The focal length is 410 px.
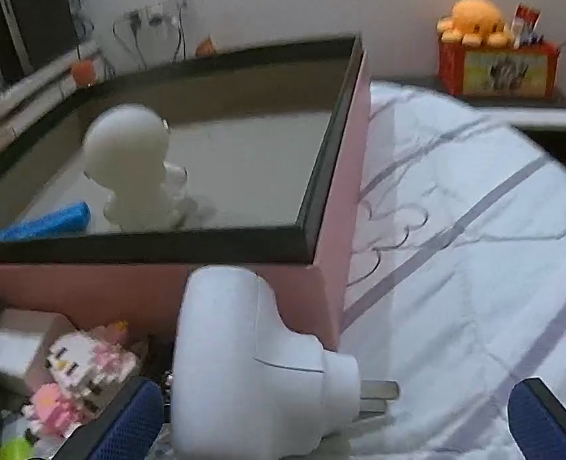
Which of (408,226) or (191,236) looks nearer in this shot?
(191,236)

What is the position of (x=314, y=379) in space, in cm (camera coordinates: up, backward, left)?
(-3.9, -10.4, -0.8)

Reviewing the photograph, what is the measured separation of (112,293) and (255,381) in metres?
0.078

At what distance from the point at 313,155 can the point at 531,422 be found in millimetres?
201

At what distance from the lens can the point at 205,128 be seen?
319 mm

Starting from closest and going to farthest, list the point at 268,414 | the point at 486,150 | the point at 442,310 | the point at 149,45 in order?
the point at 268,414
the point at 442,310
the point at 486,150
the point at 149,45

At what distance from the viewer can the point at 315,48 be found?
29.1cm

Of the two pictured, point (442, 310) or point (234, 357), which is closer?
point (234, 357)

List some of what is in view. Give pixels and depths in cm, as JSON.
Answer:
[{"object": "white figurine", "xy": [134, 168], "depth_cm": 19.8}, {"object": "blue bar", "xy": [43, 223], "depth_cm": 24.0}]

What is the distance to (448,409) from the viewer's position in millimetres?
114

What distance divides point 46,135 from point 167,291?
27.5 cm

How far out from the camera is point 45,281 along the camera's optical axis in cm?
15.3

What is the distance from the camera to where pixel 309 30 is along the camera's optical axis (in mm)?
1145

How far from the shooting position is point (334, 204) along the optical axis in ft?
0.489

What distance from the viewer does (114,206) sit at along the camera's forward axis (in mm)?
210

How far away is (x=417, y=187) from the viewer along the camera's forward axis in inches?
8.24

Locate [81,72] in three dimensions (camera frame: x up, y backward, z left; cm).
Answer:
(44.3, -99.9, 57.0)

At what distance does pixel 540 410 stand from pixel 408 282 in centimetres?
8.7
